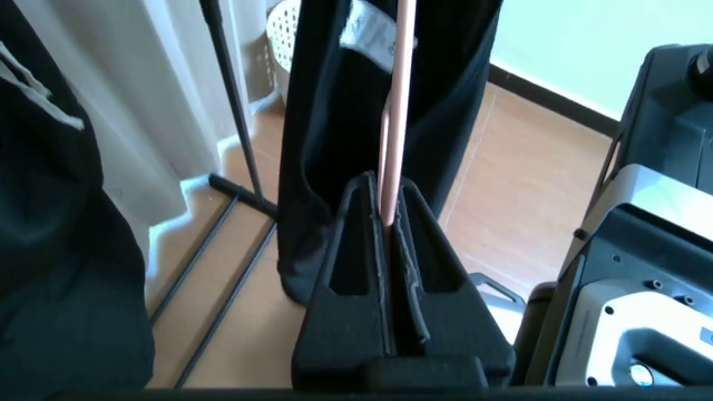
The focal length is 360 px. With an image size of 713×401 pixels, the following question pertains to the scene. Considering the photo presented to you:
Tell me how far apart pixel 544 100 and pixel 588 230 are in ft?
4.595

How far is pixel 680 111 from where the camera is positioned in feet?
1.254

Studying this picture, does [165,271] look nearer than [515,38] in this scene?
Yes

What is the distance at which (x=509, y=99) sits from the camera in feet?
5.135

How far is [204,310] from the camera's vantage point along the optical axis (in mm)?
1082

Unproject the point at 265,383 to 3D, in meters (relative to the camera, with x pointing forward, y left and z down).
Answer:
(1.014, 0.248, 0.519)

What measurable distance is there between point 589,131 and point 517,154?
38.6 cm

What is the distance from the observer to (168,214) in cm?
115.4

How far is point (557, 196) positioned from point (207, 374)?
1.367 m

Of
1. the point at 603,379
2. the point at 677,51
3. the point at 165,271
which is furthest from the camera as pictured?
the point at 165,271

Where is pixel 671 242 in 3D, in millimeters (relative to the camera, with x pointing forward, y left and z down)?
(328, -293, 39)

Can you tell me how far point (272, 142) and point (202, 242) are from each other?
1.471ft

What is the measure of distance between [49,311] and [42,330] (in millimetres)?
18

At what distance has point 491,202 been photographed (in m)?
1.353

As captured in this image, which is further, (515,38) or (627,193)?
(515,38)

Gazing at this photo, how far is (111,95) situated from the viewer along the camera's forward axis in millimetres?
756

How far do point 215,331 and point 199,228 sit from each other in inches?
13.04

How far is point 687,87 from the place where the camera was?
1.275 feet

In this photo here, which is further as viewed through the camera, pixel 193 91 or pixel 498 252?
pixel 498 252

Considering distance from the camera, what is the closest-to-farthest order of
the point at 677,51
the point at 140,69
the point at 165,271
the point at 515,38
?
the point at 677,51 < the point at 140,69 < the point at 165,271 < the point at 515,38

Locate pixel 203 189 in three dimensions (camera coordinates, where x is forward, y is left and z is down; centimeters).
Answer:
(123.6, 51.5, -3.7)

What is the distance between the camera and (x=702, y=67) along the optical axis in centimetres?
38.3

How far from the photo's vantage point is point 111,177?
2.937 feet
